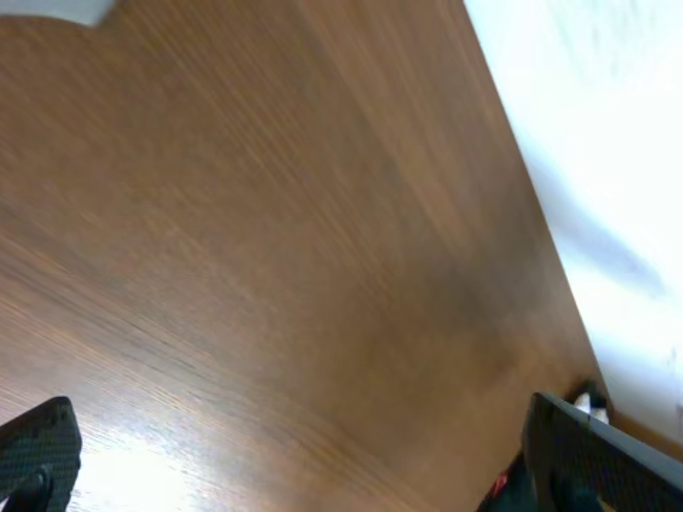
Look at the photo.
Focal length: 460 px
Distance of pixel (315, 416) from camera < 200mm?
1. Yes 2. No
2
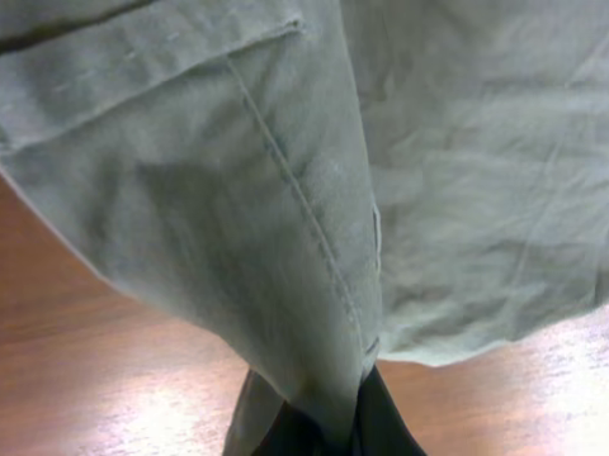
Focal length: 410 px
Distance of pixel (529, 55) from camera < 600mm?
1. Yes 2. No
1
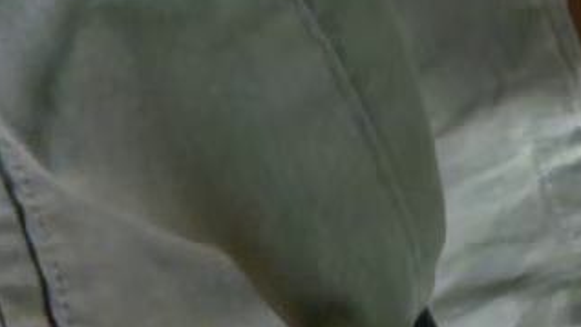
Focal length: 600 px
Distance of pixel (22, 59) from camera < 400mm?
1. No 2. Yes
2
